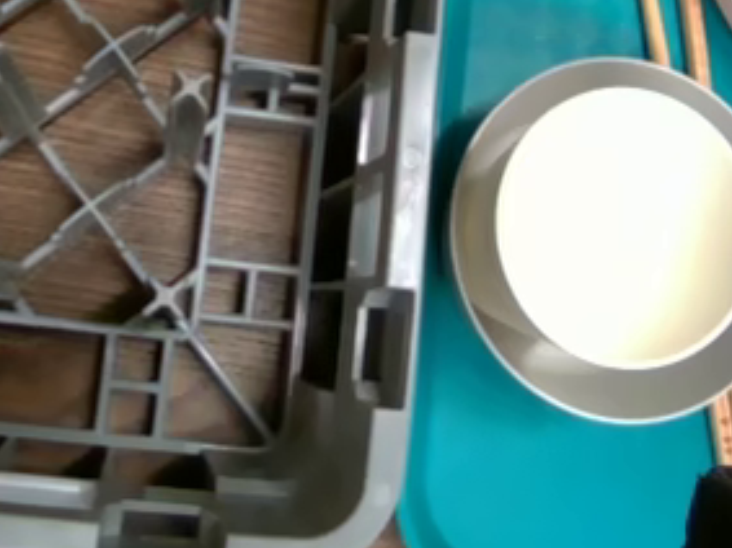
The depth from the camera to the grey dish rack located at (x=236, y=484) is 243 millimeters.
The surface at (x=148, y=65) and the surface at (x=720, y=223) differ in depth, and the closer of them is the surface at (x=720, y=223).
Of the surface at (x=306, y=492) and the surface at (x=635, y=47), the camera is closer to the surface at (x=306, y=492).
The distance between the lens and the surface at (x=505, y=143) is 270 millimeters.
